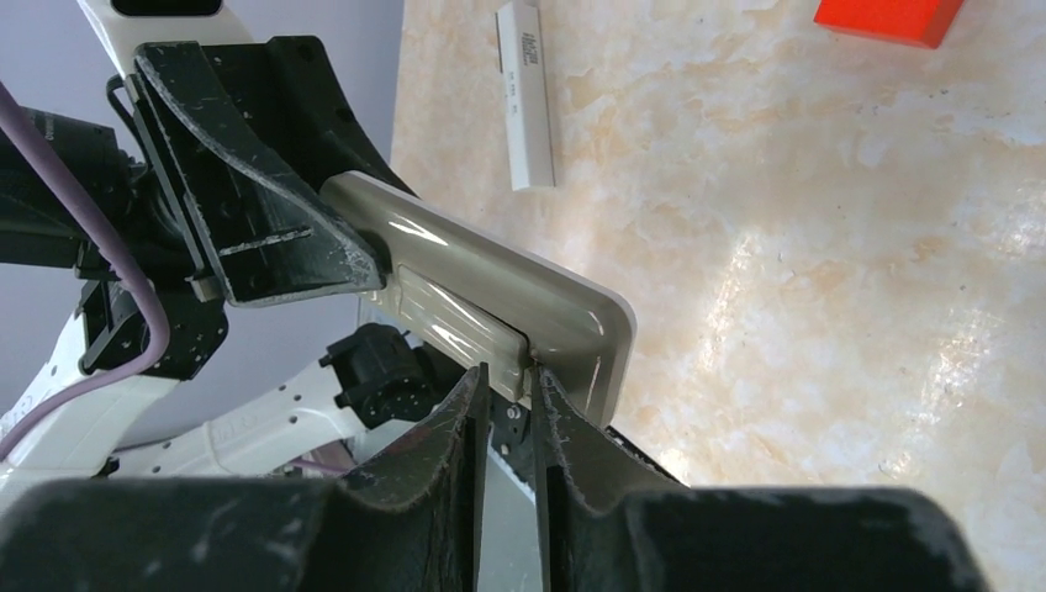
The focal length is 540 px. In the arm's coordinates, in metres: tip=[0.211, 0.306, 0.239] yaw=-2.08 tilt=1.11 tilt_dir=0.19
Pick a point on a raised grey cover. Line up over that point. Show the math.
Raised grey cover: pixel (450, 320)
Spot straight below the gripper: (842, 310)
Error right in the picture ~ -0.027 m
Error up in the picture ~ 0.013 m
Picture right, in the arm's axes = (cos(yaw), sin(yaw)) = (cos(-2.08), sin(-2.08)) = (-0.487, -0.873)
Picture up, in the arm's axes = (-sin(yaw), cos(yaw)) = (0.873, -0.487)
Move = error right * picture right + error up * picture up = -0.027 * (-0.487, -0.873) + 0.013 * (0.873, -0.487) = (0.024, 0.017) m
Goal = tip + move = (0.211, 0.306) + (0.024, 0.017) = (0.235, 0.323) m
Length of the move = sqrt(0.024**2 + 0.017**2) = 0.029 m
Lined up before moving (within 0.02 m)? 0.029 >= 0.02, so no
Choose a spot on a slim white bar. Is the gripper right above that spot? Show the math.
Slim white bar: pixel (529, 99)
Spot straight below the gripper: (842, 310)
Error right in the picture ~ -0.238 m
Error up in the picture ~ 0.153 m
Picture right, in the arm's axes = (cos(yaw), sin(yaw)) = (cos(-2.08), sin(-2.08)) = (-0.487, -0.873)
Picture up, in the arm's axes = (-sin(yaw), cos(yaw)) = (0.873, -0.487)
Move = error right * picture right + error up * picture up = -0.238 * (-0.487, -0.873) + 0.153 * (0.873, -0.487) = (0.249, 0.133) m
Goal = tip + move = (0.211, 0.306) + (0.249, 0.133) = (0.460, 0.439) m
Length of the move = sqrt(0.249**2 + 0.133**2) = 0.282 m
Lined up (within 0.02 m)? 0.282 >= 0.02, so no
